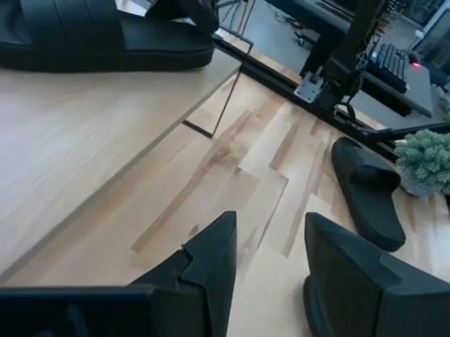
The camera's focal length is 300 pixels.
[request] How far are the gripper fingertips from the black slide located at <37, 36>? Answer in a sentence.
[reply] Measured from the fingertips, the black slide located at <37, 36> is 204 mm away.
[request] Along the gripper's forward direction, how far do the fingertips have left to the wide strap located at <71, 24>? Answer in a sentence.
[reply] The wide strap located at <71, 24> lies ahead of the gripper tips, along the gripper axis, by 134 mm.
[request] to point at the wide strap located at <71, 24> how must the gripper move in left right and up down
Answer in a sentence.
[reply] The sideways and vertical offset from the gripper's axis to the wide strap located at <71, 24> is 130 mm to the left and 81 mm up.
